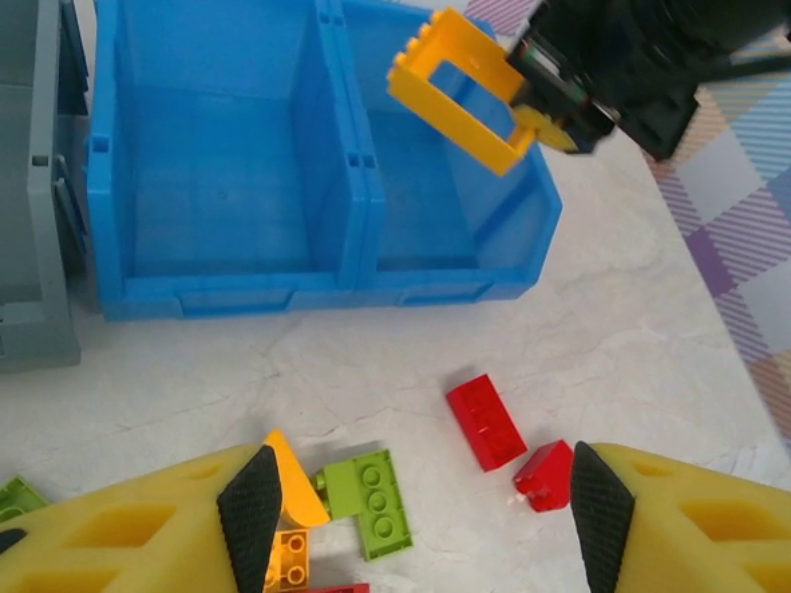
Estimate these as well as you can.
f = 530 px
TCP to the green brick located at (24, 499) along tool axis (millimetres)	123
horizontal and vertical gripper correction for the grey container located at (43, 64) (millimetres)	206 to the left and 50 up
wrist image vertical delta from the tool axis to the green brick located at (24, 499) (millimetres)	151 down
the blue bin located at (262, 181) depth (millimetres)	436
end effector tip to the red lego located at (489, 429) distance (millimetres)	304
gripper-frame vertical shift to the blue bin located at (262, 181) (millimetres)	50 down
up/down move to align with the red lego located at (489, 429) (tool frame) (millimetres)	197 down
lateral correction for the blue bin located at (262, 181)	left
